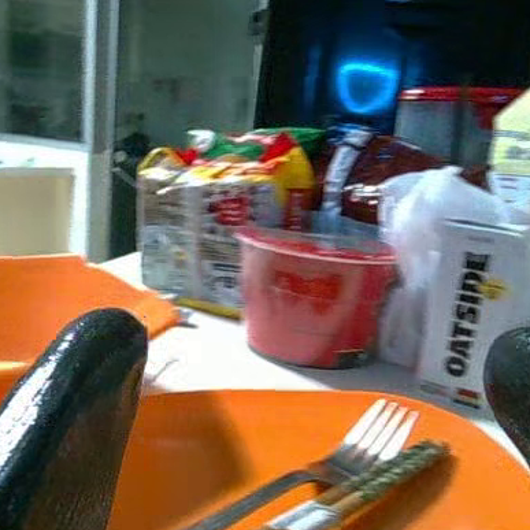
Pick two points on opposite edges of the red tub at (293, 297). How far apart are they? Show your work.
Physical size ≈ 9.8 cm
Opposite edges: (245, 292), (379, 307)
Size in the image = √((379 - 245)² + (307 - 292)²) = 135 px
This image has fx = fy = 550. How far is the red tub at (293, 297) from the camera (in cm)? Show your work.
Depth = focal length · physical size / size in the image = 550 · 9.8 / 135 = 39.9 cm
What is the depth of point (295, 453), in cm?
25.7
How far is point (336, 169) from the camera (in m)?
0.49
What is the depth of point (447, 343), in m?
0.35
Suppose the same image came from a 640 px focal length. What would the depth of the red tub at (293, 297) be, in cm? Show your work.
Depth = focal length · physical size / size in the image = 640 · 9.8 / 135 = 46.5 cm
